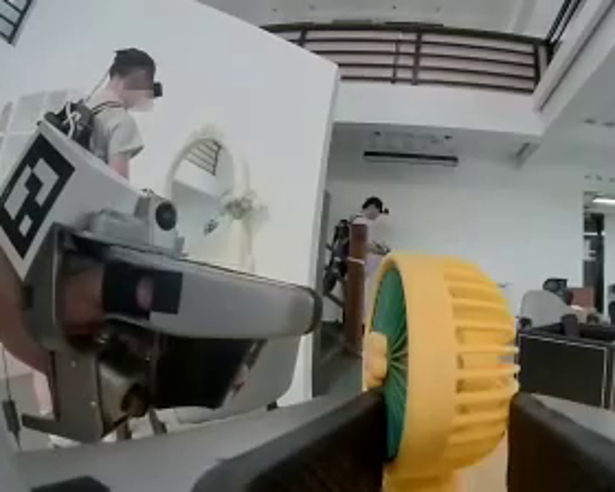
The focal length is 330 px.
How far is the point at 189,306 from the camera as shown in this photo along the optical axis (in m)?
0.153

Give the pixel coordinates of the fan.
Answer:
(442, 365)

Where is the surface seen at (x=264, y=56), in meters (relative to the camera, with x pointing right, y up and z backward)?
(-0.330, 1.162, -2.021)

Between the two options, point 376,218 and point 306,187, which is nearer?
point 306,187

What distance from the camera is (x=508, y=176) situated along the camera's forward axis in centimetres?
367.1

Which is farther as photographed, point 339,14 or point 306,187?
point 339,14

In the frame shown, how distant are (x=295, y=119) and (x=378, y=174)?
8.406 feet

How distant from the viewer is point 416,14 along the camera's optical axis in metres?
5.532

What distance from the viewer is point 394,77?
3.322 m

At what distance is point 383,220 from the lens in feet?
13.758

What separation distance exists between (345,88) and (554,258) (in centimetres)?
326.8

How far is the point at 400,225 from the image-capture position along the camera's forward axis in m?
4.109

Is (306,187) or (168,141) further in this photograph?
(168,141)

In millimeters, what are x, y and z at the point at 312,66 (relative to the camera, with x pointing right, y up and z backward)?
(-22, 1054, -1909)

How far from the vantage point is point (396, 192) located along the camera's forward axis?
416.1 cm

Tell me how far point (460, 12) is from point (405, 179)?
3976mm

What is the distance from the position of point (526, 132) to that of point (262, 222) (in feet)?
8.683

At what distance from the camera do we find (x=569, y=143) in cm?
298.8
